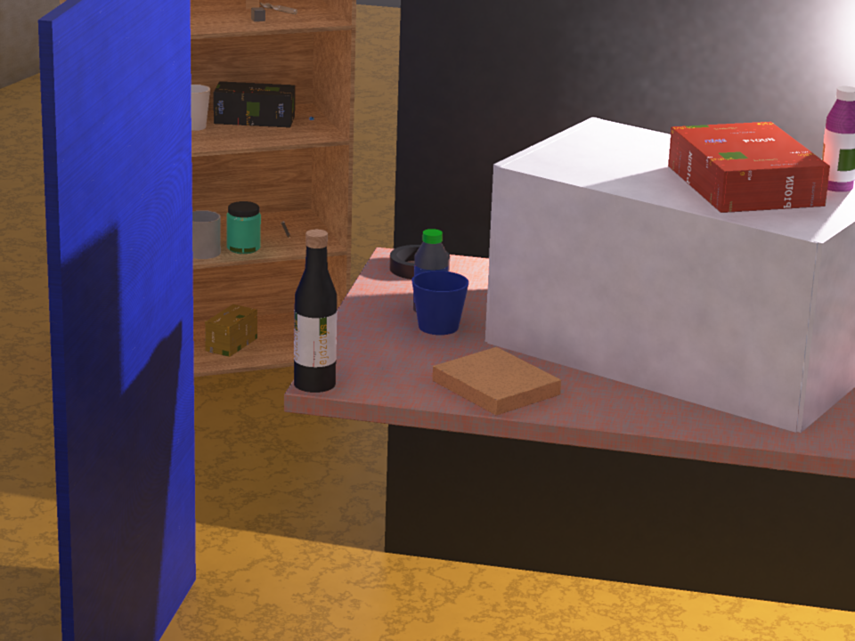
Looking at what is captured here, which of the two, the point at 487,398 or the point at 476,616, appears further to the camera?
the point at 476,616

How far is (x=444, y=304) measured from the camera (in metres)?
3.181

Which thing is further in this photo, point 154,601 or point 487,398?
point 154,601

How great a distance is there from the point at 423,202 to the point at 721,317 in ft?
2.940

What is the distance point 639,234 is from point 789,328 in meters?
0.253

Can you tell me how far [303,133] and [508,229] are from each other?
1.617 m

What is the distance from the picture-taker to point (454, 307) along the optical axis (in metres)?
3.192

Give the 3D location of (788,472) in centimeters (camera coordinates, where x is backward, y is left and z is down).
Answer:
(-377.3, -64.5, 27.1)

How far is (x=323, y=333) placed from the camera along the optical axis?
2.973m

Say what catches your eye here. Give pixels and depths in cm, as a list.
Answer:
- bottle (841, 141): 299.6 cm

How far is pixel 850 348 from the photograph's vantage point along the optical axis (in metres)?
3.027

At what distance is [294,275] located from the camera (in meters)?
5.003

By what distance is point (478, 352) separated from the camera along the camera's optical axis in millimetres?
3094

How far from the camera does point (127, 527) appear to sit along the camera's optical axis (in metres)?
3.428

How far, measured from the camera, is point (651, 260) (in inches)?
117.39

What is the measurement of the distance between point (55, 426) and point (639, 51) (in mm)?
1173

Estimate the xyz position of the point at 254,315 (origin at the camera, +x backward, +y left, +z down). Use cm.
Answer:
(-484.9, 39.8, -1.1)

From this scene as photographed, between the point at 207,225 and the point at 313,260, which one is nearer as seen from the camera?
the point at 313,260
